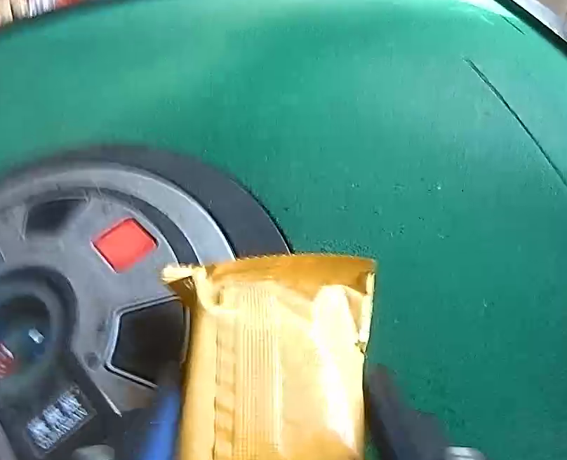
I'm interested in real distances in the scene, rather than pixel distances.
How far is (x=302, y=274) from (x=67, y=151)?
6.27 inches

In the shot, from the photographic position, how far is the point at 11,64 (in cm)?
31.3

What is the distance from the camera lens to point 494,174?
19.1cm

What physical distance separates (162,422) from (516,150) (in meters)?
0.210

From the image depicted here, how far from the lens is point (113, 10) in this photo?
37.0 cm

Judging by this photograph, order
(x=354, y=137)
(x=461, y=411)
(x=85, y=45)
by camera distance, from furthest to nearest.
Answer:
(x=85, y=45)
(x=354, y=137)
(x=461, y=411)

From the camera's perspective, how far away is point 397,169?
0.193 m

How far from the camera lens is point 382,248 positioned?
162 mm

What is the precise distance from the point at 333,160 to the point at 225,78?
101mm

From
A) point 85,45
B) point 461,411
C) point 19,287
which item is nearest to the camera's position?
point 461,411

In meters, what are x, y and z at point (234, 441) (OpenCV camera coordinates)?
(-0.011, 0.047, 0.089)

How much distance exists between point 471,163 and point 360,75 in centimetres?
9.4

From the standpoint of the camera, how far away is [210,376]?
0.327 feet

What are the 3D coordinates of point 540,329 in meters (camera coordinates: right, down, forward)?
(0.095, 0.034, 0.136)

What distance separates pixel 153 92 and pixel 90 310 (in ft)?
0.495

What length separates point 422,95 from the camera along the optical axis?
0.778ft

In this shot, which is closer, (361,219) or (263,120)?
(361,219)

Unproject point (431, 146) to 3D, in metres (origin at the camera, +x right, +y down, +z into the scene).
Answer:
(0.073, -0.042, 0.204)

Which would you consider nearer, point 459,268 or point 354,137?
point 459,268

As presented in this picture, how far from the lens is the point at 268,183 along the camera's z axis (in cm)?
18.7

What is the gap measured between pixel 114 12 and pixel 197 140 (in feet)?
0.859

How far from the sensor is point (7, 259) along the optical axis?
16.3 cm

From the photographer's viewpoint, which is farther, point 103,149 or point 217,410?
point 103,149
